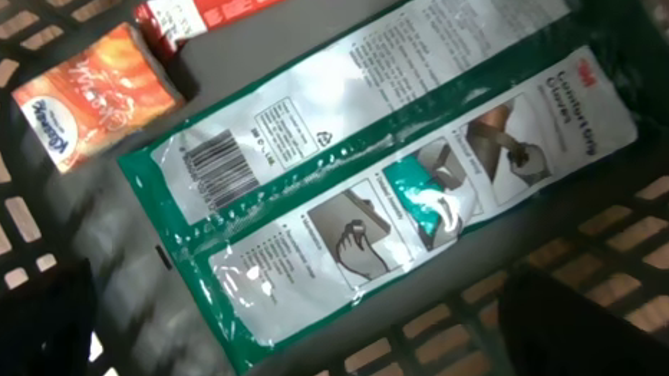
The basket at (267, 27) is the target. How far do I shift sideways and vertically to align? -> left by 1.9 cm, then up by 0.2 cm
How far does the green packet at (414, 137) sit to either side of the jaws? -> right by 6.3 cm
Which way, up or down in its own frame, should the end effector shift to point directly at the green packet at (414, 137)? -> down
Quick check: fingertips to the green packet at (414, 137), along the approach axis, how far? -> 15.6 cm
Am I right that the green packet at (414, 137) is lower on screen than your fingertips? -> no
